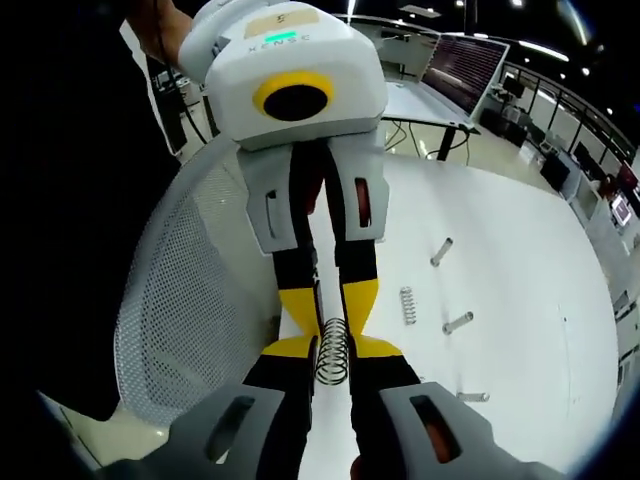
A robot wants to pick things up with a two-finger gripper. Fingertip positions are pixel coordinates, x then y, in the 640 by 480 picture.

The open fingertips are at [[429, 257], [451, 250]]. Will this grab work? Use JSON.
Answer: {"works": true}

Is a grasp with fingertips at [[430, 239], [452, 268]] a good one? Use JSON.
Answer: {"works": true}

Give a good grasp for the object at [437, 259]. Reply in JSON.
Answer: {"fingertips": [[430, 240], [452, 267]]}

